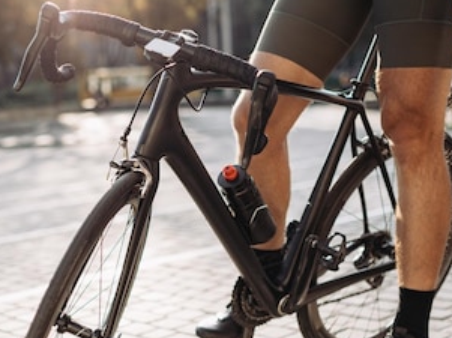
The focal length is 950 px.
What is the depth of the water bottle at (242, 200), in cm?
295.9
